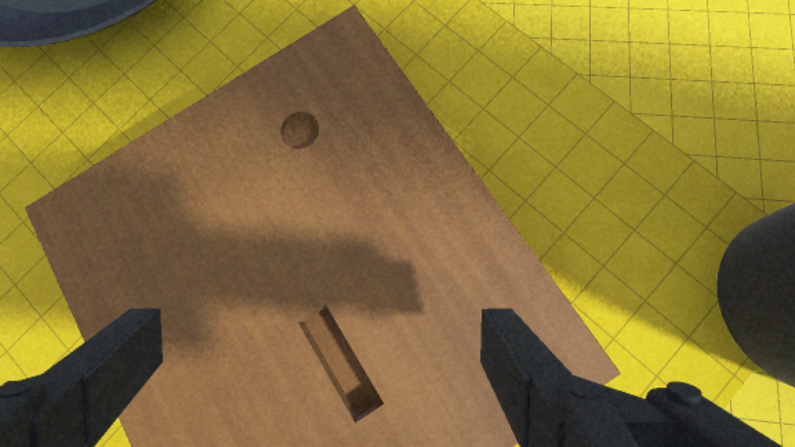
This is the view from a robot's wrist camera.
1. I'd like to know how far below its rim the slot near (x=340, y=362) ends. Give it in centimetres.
0.9
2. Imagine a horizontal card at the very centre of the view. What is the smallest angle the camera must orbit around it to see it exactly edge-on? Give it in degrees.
82
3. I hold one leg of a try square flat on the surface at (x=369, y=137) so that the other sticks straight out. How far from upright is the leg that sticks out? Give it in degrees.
0
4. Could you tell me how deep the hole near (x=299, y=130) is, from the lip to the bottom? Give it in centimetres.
0.4
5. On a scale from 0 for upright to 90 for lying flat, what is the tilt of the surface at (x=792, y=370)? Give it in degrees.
6
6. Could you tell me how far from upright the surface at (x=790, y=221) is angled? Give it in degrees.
5
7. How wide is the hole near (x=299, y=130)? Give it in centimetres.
1.2
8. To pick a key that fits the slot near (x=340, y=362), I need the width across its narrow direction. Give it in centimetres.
0.9
